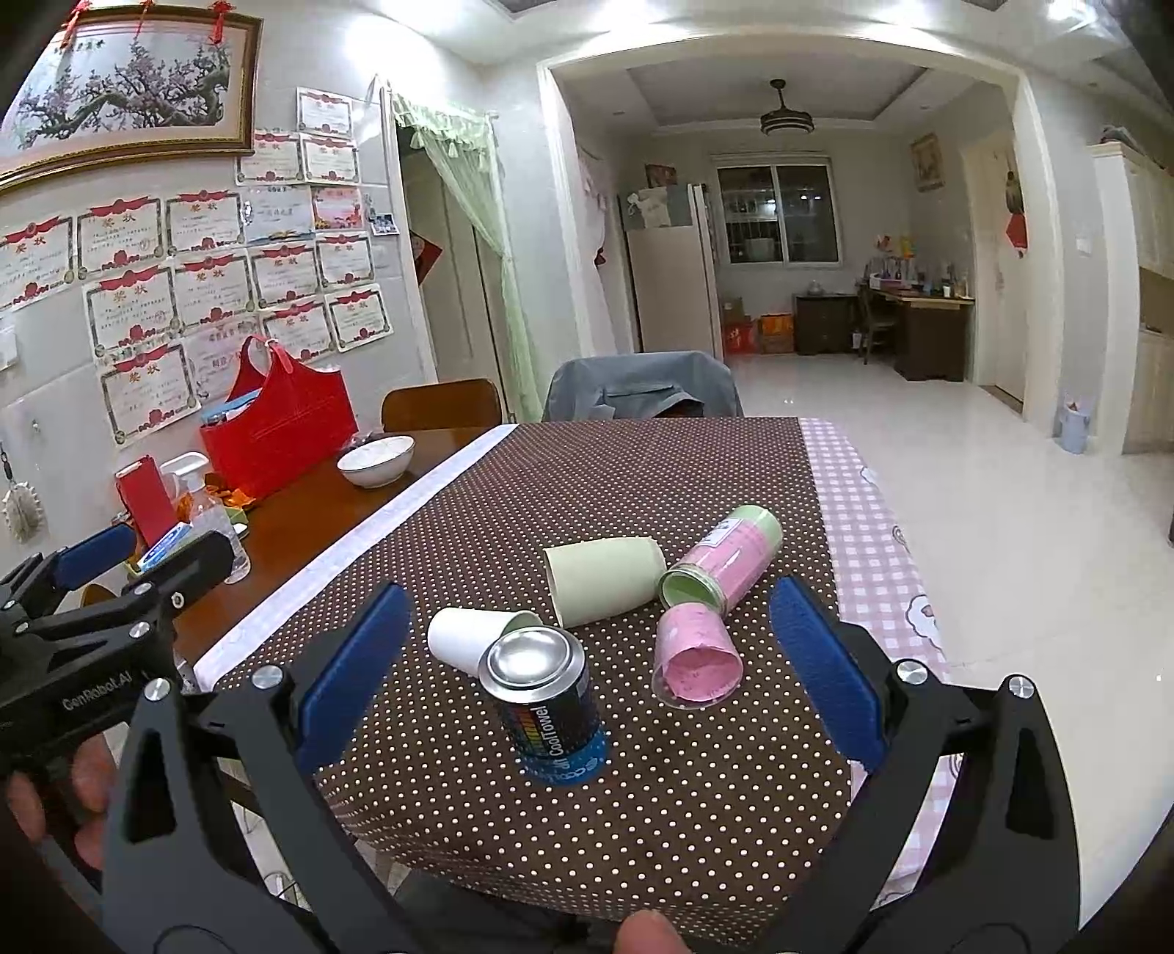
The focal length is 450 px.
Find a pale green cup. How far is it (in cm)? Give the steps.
Pixel: (602, 580)
Endpoints: (600, 538), (615, 616)
Apparent span = sqrt((615 - 600)^2 + (616 - 538)^2) = 79 px
Real span: about 7.4 cm
Depth = focal length * real span / apparent span = 450 * 7.4 / 79 = 42.2 cm
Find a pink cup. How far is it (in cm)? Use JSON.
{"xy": [698, 654], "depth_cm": 30.2}
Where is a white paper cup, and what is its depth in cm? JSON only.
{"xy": [474, 635], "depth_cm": 33.4}
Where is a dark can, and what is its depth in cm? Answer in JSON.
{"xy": [547, 705], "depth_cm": 22.2}
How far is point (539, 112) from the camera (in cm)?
210.2
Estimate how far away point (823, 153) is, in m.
3.716
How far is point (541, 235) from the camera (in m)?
2.387
